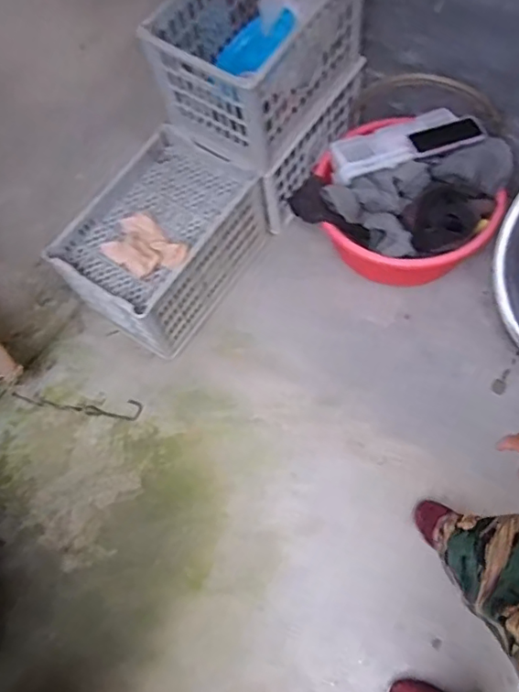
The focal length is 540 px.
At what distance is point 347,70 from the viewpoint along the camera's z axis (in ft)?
4.384

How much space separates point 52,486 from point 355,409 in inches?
28.78

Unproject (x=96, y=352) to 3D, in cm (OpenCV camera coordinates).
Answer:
(-41.2, 2.0, 140.3)

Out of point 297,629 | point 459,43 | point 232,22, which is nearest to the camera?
point 297,629

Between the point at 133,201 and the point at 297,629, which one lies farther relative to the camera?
the point at 133,201

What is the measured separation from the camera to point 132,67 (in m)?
1.187

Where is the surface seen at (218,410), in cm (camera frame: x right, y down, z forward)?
(-9.6, 15.7, 129.6)

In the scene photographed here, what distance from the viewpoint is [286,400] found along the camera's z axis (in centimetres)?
130.3

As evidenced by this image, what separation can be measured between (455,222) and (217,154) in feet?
1.919

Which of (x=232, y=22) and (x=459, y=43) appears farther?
(x=232, y=22)

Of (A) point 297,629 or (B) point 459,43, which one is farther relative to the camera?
(B) point 459,43

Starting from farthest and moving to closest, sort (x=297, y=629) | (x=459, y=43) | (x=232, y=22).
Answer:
(x=232, y=22), (x=459, y=43), (x=297, y=629)

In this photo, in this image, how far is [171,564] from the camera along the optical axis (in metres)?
1.181

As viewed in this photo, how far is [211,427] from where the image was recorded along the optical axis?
1.283 metres

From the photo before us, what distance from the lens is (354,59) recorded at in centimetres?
132.8

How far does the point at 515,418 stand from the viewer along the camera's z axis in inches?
48.26

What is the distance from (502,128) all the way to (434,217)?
273 millimetres

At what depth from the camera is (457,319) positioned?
4.381ft

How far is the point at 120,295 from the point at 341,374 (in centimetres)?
55.1

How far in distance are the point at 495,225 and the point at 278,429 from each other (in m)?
0.691

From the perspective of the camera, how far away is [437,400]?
1270 mm

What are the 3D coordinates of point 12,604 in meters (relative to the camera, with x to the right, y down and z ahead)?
(-0.514, 0.542, 1.138)

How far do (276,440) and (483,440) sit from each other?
484 mm
